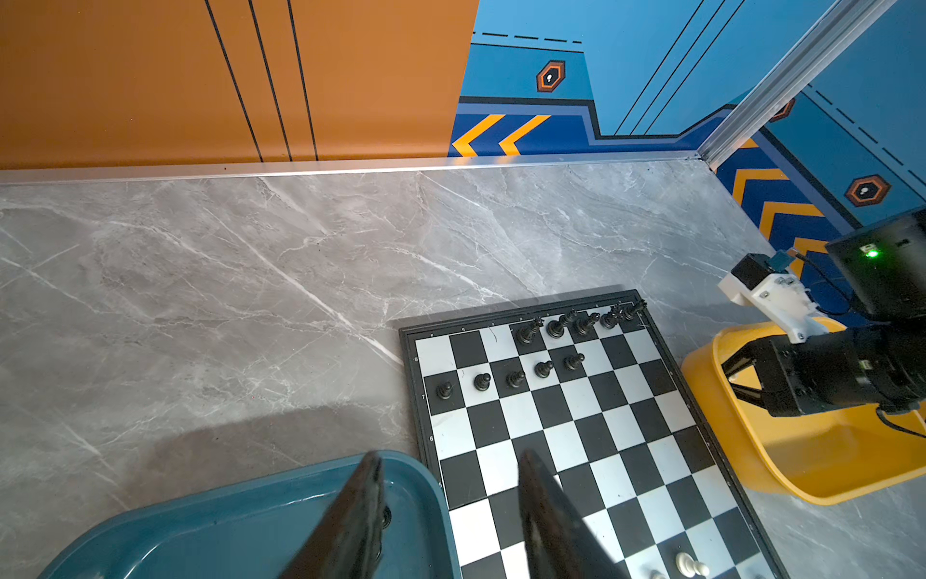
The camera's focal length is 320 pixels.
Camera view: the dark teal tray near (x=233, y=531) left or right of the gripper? left
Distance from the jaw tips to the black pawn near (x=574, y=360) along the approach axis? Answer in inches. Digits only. 8.4
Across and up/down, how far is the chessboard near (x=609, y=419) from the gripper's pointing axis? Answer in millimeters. right 168; down 182
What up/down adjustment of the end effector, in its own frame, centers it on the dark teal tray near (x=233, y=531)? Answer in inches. down 7.4
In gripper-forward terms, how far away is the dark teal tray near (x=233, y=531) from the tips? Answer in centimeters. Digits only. 8.6
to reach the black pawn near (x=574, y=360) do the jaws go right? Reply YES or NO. YES
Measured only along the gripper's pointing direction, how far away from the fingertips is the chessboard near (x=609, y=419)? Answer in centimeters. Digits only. 18.0
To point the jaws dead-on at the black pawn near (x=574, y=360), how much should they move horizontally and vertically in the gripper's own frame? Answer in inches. right 5.3; down 5.4
